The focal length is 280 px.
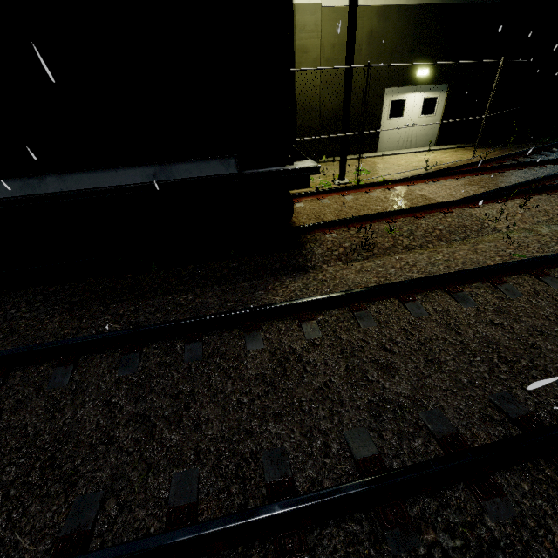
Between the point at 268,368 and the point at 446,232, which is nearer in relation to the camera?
the point at 268,368

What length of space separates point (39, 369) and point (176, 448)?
6.81 ft

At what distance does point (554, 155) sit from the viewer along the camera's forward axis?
32.4 feet

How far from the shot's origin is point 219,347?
3334 mm

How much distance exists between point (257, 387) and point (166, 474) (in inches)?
40.6

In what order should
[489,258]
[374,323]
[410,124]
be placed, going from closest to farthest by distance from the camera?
[374,323] → [489,258] → [410,124]

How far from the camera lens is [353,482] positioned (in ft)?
6.32

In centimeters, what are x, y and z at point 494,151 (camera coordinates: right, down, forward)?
(943, -558, 1220)

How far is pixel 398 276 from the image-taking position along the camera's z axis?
14.3ft

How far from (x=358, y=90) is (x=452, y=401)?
12.6 metres

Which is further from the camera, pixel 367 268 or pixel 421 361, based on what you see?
pixel 367 268

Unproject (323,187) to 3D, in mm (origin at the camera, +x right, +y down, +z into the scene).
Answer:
(1436, -2972, 9102)

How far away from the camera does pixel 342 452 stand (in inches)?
90.4

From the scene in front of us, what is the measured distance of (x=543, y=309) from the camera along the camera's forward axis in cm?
356

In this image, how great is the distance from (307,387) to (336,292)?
138 cm

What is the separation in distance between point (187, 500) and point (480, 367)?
2.98 m

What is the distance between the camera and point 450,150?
12.9 metres

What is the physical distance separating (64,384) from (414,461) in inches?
137

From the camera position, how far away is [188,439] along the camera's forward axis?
2457mm

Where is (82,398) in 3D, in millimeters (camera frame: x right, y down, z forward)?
(-2023, 1225, 2871)

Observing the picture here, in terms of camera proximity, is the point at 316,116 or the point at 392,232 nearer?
the point at 392,232

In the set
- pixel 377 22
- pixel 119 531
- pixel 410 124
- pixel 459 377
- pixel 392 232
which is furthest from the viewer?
pixel 410 124

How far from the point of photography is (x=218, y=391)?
2840 millimetres
